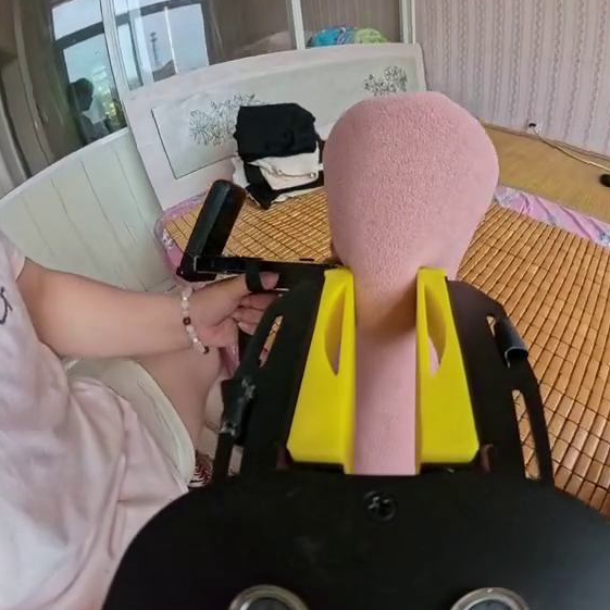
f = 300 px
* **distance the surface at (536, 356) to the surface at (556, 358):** 33 mm.
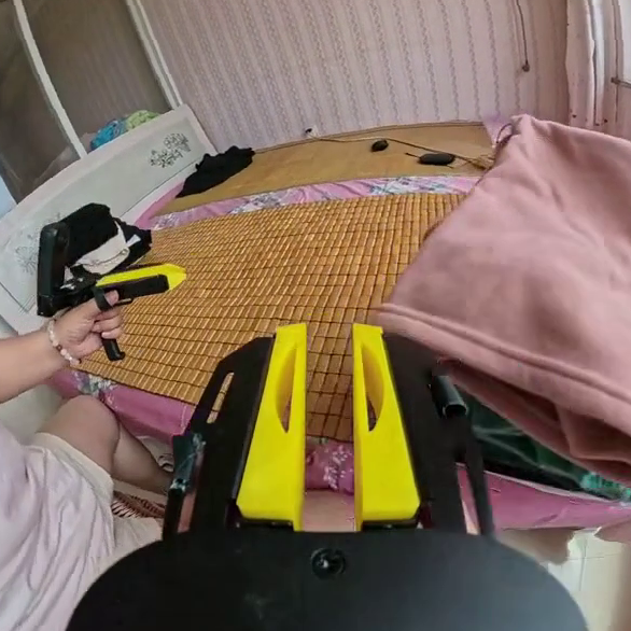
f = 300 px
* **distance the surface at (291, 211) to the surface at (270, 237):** 136 mm.
